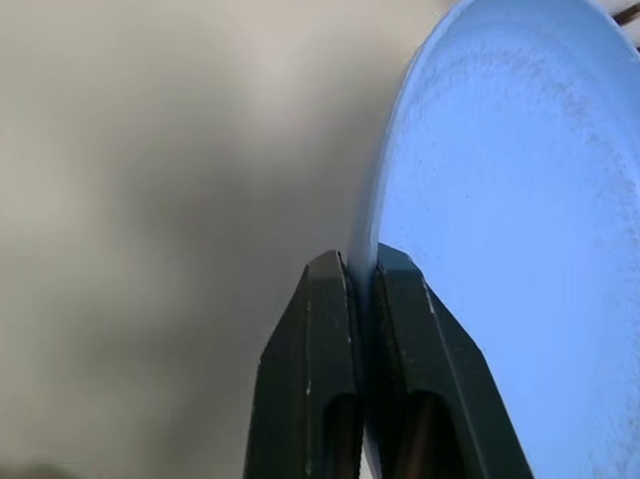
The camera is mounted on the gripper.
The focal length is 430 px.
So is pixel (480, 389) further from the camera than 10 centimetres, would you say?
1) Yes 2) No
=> 2
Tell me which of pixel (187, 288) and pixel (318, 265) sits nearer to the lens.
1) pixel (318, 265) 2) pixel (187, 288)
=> 1
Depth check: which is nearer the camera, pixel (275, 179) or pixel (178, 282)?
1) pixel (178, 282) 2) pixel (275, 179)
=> 1
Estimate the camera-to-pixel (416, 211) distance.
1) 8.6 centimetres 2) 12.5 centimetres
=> 2
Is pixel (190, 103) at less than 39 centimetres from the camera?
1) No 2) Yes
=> 2
